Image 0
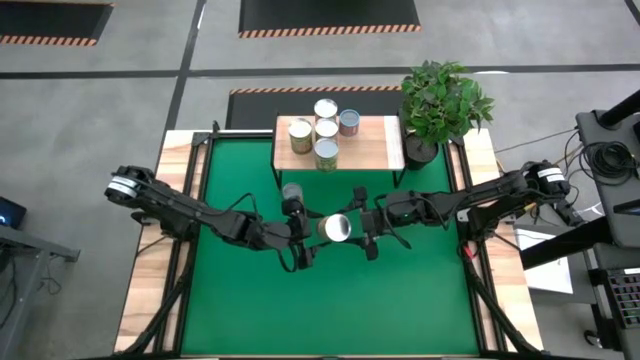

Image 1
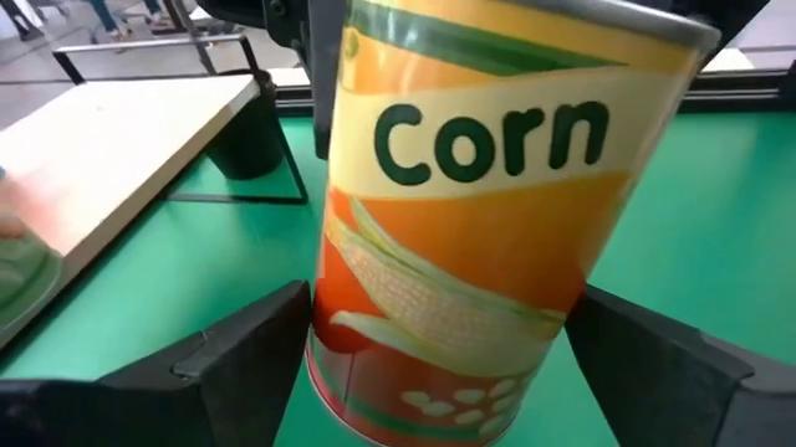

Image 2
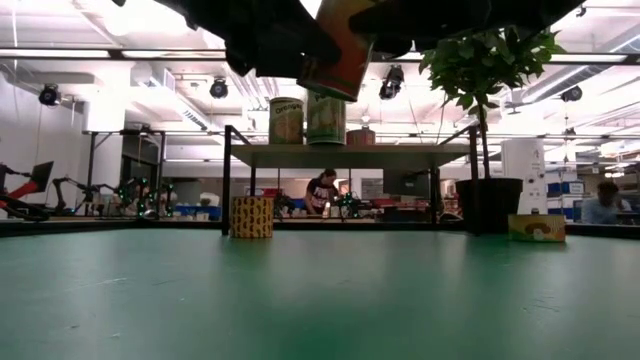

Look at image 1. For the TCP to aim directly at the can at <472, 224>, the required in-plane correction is 0.002 m right and 0.032 m up.
